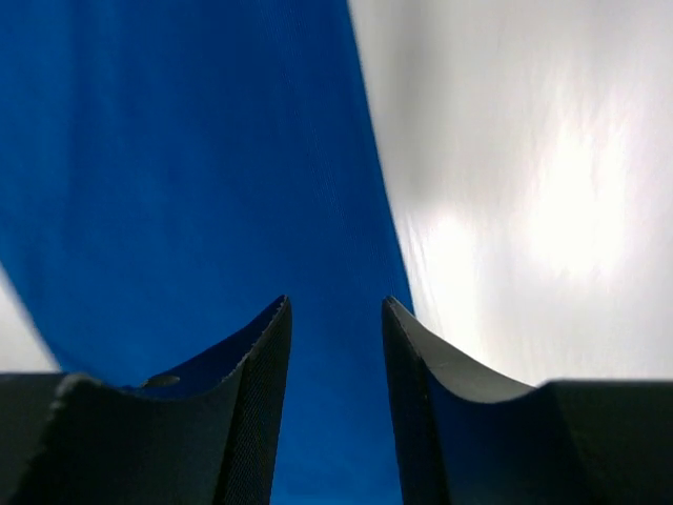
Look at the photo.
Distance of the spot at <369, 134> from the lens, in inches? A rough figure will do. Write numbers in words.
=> Eight inches.
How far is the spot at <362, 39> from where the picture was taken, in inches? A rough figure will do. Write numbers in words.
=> Seven inches.
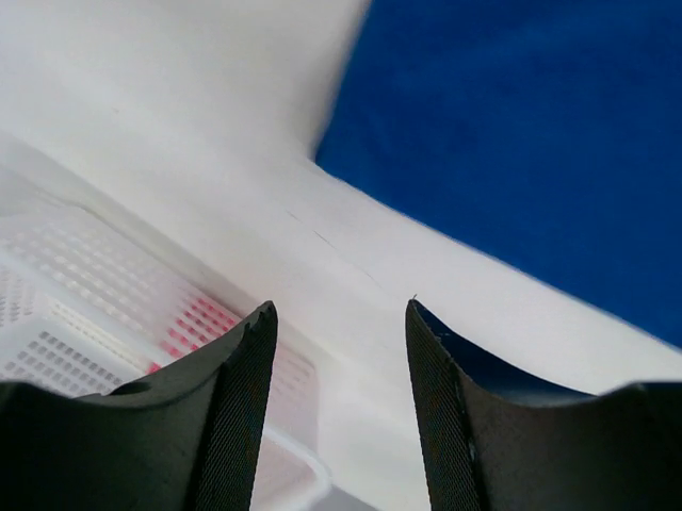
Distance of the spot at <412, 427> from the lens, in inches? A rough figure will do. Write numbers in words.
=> Seventeen inches.
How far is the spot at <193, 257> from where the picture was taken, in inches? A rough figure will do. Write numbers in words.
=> Fourteen inches.
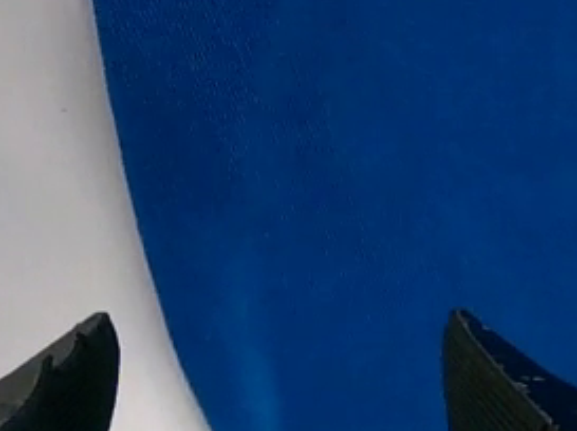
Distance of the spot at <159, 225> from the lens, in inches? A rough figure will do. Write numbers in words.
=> Nine inches.
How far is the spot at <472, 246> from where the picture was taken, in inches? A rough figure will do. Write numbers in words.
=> Nine inches.
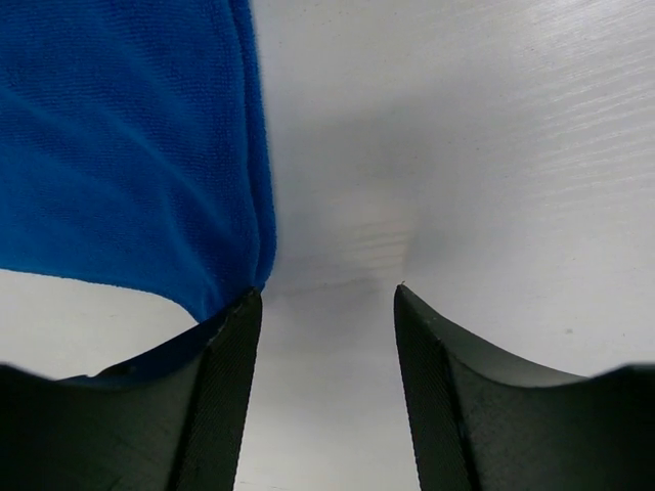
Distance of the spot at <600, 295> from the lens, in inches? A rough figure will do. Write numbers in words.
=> Six inches.
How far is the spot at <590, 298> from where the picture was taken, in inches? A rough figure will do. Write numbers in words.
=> Six inches.
